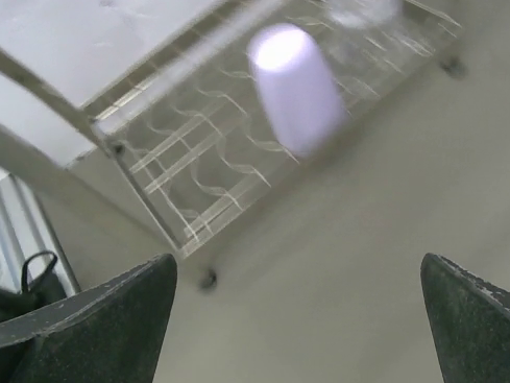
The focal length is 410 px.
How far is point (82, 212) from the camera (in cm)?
29.0
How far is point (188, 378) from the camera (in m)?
0.400
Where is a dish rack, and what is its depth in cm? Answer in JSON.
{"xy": [181, 126], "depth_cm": 56.5}
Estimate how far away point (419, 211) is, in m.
0.420
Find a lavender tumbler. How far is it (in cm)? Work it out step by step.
Position in the image: (298, 90)
Edges: (270, 27), (321, 144)
Apparent size = √((321 − 270)² + (144 − 27)²) = 128 px
True size ≈ 11.6 cm
Depth = focal length × true size ÷ apparent size = 410 × 11.6 ÷ 128 = 37.2 cm
